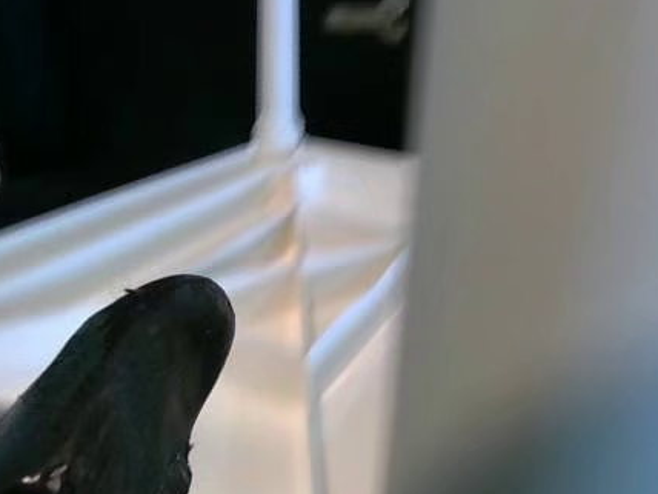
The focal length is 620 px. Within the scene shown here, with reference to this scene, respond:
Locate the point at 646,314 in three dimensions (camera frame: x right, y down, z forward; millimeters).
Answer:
(26, 5, 49)

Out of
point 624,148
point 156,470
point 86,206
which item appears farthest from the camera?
point 86,206

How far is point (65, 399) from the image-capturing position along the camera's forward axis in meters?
0.065

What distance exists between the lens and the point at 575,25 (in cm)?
4.6

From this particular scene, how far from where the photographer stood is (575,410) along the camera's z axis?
53mm

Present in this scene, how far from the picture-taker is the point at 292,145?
61.9cm

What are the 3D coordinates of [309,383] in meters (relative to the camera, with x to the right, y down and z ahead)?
(-0.009, 0.061, 0.283)

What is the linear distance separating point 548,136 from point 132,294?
0.196 ft

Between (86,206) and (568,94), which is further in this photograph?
(86,206)

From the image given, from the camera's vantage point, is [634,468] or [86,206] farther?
[86,206]

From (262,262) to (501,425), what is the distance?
371 mm

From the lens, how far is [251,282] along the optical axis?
1.172 ft

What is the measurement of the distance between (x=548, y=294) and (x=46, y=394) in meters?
0.052

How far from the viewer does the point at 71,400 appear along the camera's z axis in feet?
0.213

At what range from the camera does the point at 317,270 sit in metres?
0.373

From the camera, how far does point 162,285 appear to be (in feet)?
0.300

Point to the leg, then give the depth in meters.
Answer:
(623, 242), 0.048 meters
